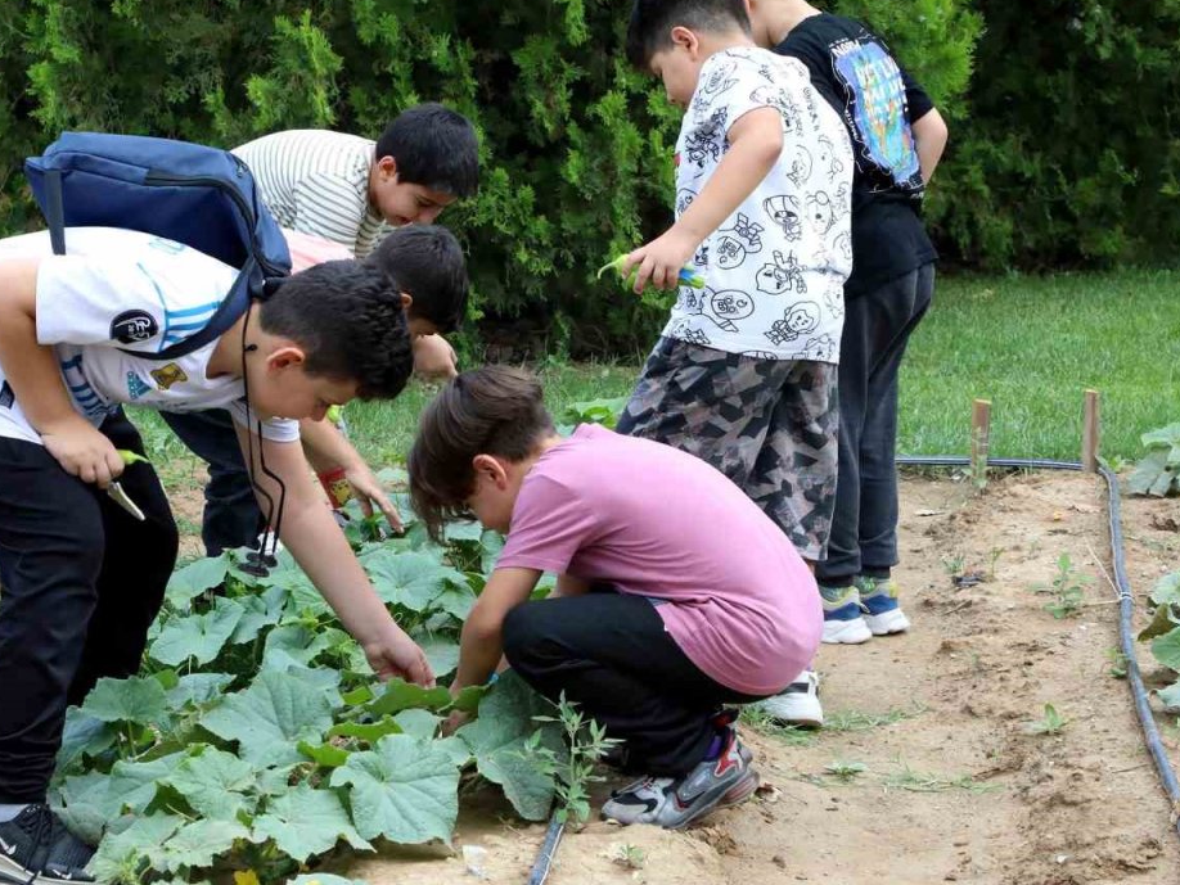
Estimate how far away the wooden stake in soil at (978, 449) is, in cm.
578.1
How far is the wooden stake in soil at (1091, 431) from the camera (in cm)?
582.8
